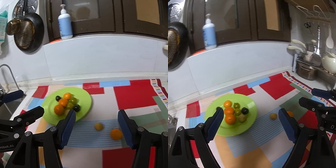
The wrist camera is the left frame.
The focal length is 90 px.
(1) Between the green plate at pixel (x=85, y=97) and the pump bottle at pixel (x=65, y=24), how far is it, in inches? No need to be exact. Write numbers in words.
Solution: thirteen inches
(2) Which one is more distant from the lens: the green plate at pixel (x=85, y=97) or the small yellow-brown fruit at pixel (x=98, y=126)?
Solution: the green plate
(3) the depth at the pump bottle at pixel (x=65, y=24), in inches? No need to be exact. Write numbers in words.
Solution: fourteen inches
